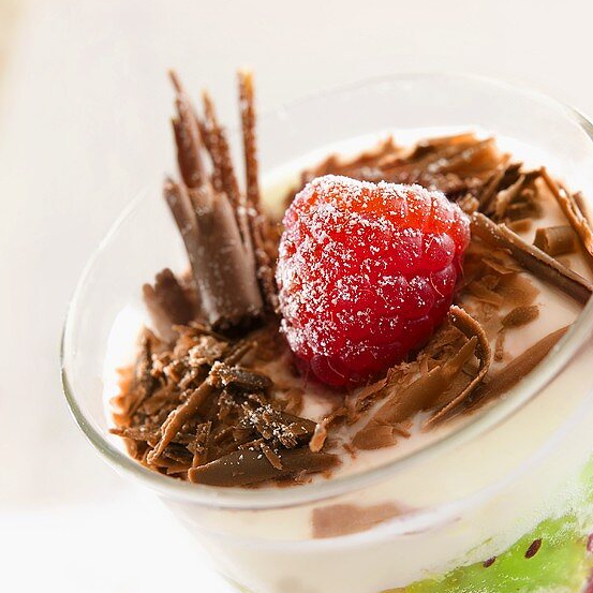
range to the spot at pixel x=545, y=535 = 192 millimeters
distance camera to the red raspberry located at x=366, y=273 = 193 millimeters
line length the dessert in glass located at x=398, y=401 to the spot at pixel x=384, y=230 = 19 millimeters
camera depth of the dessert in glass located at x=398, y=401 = 187 millimeters
